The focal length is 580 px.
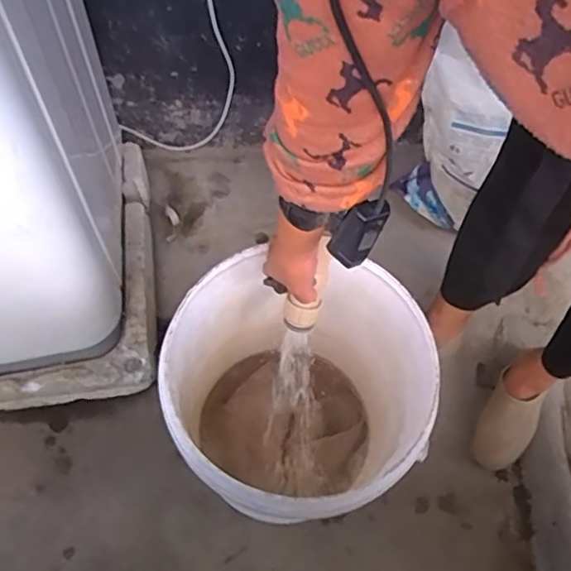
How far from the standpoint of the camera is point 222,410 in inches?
36.59

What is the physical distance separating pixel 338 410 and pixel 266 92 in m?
0.618

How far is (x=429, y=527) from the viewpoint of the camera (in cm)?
91.7

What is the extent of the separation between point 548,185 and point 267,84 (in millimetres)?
767

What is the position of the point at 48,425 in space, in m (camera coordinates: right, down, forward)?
(-0.403, 0.239, 0.981)

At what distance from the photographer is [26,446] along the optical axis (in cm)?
96.9

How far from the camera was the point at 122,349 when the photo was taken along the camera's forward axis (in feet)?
2.998

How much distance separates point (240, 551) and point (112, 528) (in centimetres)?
21.4

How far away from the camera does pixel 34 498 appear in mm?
941

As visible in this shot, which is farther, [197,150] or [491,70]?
[197,150]

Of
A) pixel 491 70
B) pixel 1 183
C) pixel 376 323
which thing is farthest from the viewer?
pixel 376 323

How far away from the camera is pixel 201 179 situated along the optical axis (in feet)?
3.848

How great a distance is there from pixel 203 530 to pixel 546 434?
0.599 meters

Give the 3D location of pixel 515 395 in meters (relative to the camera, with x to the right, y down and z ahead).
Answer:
(0.374, 0.179, 0.939)

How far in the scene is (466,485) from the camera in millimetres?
965

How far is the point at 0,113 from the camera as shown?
50.5 cm

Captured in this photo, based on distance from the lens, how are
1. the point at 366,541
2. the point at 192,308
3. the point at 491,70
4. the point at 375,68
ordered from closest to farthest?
the point at 491,70 < the point at 375,68 < the point at 192,308 < the point at 366,541

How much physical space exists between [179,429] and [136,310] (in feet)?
1.231

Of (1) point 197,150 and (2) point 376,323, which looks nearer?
(2) point 376,323

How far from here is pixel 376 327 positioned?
0.777 m

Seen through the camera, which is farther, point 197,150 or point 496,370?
point 197,150

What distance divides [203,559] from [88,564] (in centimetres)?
17.9

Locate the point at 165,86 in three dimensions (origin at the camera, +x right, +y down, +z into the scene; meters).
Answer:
(-0.218, -0.361, 1.046)
